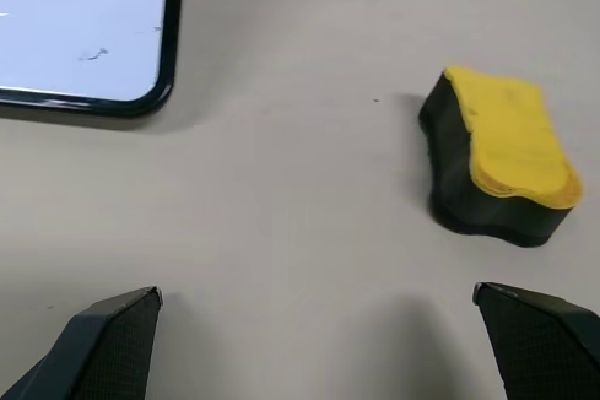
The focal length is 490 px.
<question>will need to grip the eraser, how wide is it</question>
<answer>around 44 mm</answer>
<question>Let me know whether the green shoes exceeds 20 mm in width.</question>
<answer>The camera can't see the green shoes from here.</answer>
